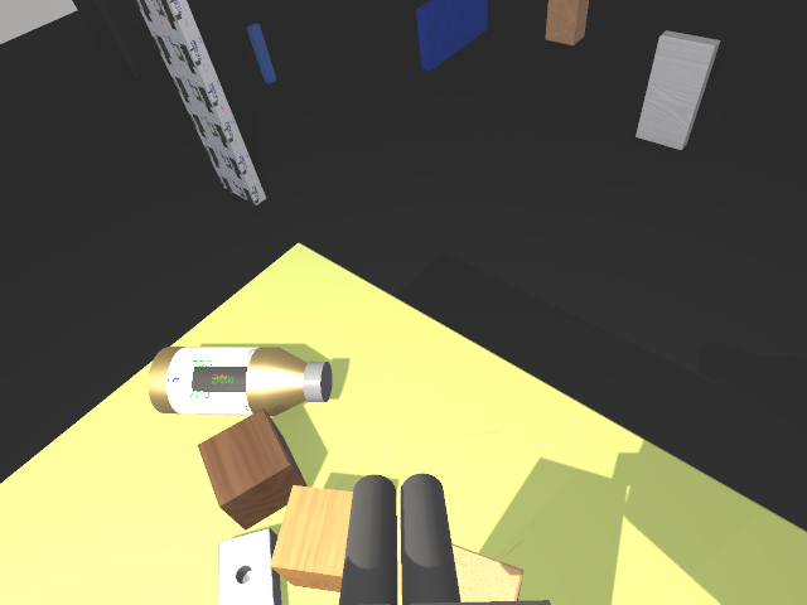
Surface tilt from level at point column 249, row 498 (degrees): 90 degrees
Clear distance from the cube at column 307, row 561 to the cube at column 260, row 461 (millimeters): 13 mm
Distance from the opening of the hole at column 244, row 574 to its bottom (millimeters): 12 mm
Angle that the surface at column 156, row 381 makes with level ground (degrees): 34 degrees
